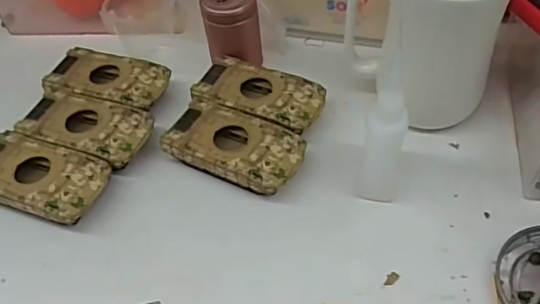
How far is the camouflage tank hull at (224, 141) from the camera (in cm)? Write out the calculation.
Edge pixels: (175, 122), (296, 171)
Physical size ≈ 9.2 cm
Size in the image = √((296 - 175)² + (171 - 122)²) = 131 px
Focal length ≈ 520 px
Depth = focal length · physical size / size in the image = 520 · 9.2 / 131 = 36.5 cm
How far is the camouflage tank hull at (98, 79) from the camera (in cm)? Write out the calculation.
Edge pixels: (45, 75), (165, 89)
Physical size ≈ 9.9 cm
Size in the image = √((165 - 45)² + (89 - 75)²) = 121 px
Depth = focal length · physical size / size in the image = 520 · 9.9 / 121 = 42.5 cm
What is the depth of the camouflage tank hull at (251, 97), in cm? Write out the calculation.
Edge pixels: (204, 74), (320, 112)
Physical size ≈ 9.4 cm
Size in the image = √((320 - 204)² + (112 - 74)²) = 122 px
Depth = focal length · physical size / size in the image = 520 · 9.4 / 122 = 40.1 cm
